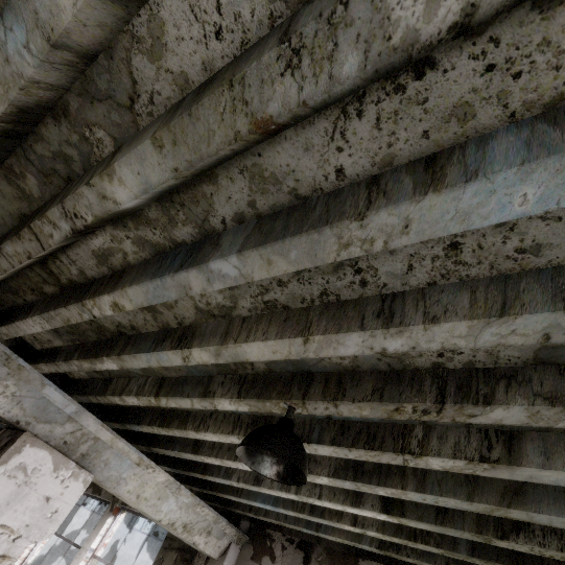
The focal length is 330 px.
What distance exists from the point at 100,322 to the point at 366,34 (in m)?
2.64

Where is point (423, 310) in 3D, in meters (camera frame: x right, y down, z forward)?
(0.56, 0.12, 1.34)

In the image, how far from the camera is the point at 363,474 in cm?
250

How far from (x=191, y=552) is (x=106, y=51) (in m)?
6.16

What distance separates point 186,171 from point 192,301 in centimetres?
96

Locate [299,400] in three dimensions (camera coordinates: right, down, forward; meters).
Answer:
(0.10, 0.72, 2.02)

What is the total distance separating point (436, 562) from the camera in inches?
122

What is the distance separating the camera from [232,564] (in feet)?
14.5

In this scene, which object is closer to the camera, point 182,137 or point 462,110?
point 462,110

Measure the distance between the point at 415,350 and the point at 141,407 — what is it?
10.9ft

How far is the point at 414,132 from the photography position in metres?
1.06

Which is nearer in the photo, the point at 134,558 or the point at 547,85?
the point at 547,85

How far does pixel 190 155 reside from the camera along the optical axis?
1195mm

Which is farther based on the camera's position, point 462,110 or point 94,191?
point 94,191

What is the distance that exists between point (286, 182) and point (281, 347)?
2.75 feet

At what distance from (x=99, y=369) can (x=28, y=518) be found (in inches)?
55.2

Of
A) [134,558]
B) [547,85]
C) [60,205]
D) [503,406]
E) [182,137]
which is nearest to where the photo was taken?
[547,85]

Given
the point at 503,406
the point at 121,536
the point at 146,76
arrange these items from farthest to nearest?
the point at 121,536 > the point at 503,406 > the point at 146,76

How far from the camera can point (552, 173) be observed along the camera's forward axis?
86cm

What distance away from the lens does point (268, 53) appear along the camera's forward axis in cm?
91

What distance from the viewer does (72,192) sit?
1563 mm

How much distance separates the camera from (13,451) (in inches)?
110

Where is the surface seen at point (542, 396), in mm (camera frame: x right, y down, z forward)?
(1077, 474, 1375)
